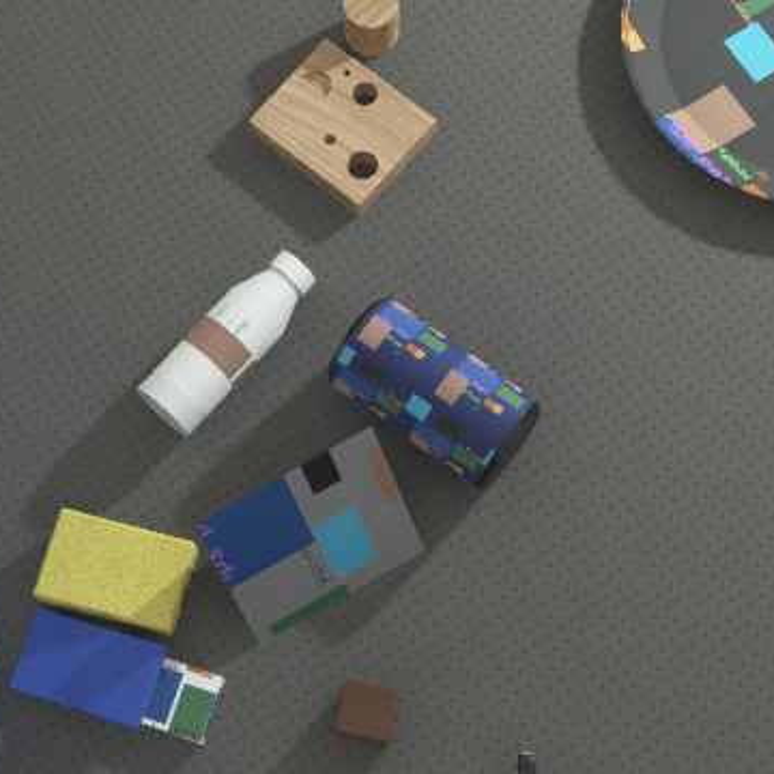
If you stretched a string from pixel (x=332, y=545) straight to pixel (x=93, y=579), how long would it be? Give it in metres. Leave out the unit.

0.148

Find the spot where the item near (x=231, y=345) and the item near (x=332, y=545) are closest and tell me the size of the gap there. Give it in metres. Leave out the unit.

0.072

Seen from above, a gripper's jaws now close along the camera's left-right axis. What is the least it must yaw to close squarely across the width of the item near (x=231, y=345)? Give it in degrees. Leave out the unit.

43

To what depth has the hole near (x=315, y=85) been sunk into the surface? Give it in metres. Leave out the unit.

0.003

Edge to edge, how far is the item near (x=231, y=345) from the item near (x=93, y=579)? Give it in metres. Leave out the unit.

0.066

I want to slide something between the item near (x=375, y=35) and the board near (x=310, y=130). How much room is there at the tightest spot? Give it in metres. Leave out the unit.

0.012

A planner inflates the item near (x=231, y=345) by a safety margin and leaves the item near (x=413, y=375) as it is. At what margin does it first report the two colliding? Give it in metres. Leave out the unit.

0.042

